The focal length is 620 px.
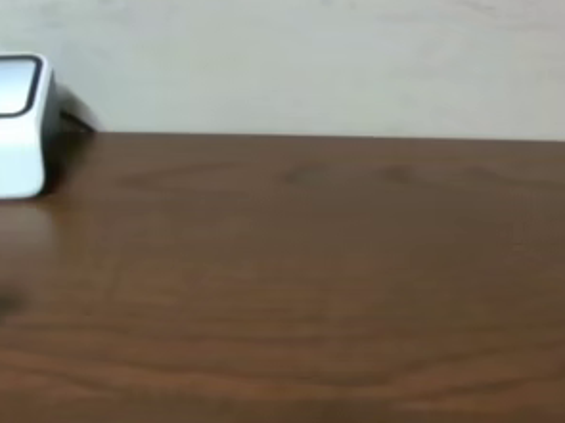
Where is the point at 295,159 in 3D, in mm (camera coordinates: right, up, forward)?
(11, 46, 561)

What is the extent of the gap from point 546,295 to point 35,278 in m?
0.327

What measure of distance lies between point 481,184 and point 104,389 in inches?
13.75

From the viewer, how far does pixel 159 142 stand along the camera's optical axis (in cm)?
58.6

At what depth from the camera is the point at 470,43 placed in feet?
1.880

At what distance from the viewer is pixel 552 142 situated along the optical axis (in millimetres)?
606

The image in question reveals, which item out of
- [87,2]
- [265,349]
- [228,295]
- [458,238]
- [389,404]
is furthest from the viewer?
[87,2]

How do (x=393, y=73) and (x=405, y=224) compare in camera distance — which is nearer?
(x=405, y=224)

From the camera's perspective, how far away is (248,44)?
1.880 feet

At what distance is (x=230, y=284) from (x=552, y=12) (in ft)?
1.260

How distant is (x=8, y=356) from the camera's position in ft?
1.101

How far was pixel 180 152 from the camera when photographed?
0.570m

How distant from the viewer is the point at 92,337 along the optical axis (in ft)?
1.148

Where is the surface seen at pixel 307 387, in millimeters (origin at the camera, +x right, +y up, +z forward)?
(13, -92, 322)

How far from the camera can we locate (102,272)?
0.406m

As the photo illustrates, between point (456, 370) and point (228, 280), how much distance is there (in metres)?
0.149

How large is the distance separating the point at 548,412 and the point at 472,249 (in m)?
0.147

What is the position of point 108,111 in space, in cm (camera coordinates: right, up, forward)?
(-17.2, 9.8, 60.5)

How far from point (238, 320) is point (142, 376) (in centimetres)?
6.7

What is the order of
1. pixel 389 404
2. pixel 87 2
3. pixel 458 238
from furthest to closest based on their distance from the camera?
pixel 87 2
pixel 458 238
pixel 389 404

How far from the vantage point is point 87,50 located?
0.575m

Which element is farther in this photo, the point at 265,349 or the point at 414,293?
the point at 414,293

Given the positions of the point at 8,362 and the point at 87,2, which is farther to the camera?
the point at 87,2
